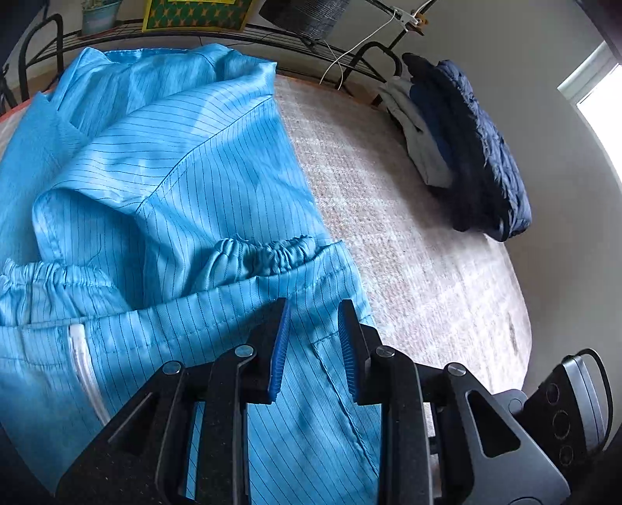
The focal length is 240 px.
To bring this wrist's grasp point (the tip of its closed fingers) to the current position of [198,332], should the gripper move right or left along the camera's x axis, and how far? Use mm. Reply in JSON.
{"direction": "left", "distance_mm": 53}

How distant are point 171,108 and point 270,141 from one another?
87 millimetres

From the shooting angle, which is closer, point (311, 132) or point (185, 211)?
point (185, 211)

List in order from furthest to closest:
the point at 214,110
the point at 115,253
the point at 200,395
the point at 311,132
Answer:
the point at 311,132
the point at 214,110
the point at 115,253
the point at 200,395

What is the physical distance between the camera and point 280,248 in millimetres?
132

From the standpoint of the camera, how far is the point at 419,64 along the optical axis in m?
0.28

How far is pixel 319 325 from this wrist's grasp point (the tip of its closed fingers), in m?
0.01

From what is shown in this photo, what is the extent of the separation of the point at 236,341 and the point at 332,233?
113 millimetres

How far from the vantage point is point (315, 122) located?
0.26 metres

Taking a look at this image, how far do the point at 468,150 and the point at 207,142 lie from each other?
30.8 centimetres

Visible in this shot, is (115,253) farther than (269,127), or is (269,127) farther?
(269,127)

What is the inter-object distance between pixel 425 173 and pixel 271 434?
1.182 feet

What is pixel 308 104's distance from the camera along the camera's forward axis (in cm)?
27.2

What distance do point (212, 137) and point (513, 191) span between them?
0.44 meters

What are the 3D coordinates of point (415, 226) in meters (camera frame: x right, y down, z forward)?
(0.117, -0.022, 0.251)

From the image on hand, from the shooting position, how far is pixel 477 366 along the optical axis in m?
0.21

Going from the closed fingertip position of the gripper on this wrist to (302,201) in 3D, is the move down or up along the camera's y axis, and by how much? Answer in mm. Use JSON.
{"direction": "up", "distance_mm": 66}

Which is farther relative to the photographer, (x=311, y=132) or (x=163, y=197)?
(x=311, y=132)

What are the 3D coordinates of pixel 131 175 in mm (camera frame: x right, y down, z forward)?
(-92, -36, 92)

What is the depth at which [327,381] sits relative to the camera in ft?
0.40

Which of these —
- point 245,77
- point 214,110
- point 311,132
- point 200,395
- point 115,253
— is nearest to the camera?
point 200,395

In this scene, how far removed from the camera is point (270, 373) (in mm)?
70

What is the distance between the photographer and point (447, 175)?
294 millimetres

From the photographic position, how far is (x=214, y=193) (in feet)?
0.43

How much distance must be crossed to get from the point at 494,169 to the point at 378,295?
0.25 m

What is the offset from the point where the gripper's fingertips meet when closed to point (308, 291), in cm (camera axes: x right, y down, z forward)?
(-0.2, -0.9, 0.6)

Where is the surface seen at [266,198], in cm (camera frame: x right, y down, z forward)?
(-2.9, -3.0, 14.8)
